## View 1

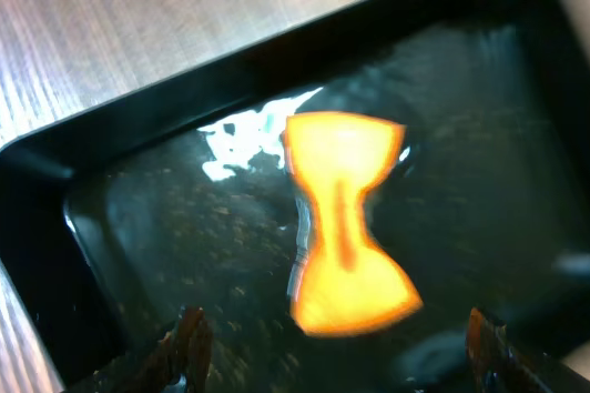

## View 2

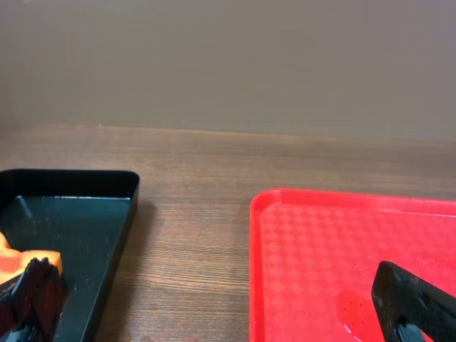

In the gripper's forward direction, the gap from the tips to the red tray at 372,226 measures 23.9 centimeters.
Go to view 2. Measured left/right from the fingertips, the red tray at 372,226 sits 18.7 centimeters right.
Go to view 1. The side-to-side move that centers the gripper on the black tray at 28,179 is 13.0 centimeters left.
